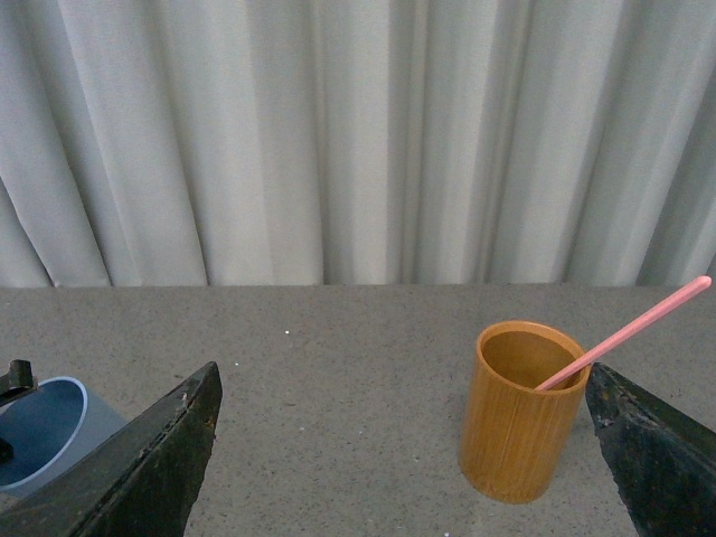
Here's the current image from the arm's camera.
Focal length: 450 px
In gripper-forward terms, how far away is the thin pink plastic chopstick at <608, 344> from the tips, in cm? Looks like 16.9 cm.
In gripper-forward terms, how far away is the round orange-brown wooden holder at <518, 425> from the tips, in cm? Looks like 14.9 cm.
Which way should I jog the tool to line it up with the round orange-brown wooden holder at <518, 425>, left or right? My answer: right.
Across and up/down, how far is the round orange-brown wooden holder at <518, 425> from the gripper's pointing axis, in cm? Shift 10.8 cm right and 18.8 cm down.
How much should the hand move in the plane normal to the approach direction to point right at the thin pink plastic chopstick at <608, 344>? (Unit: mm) You'd move 167 mm right and 129 mm down.
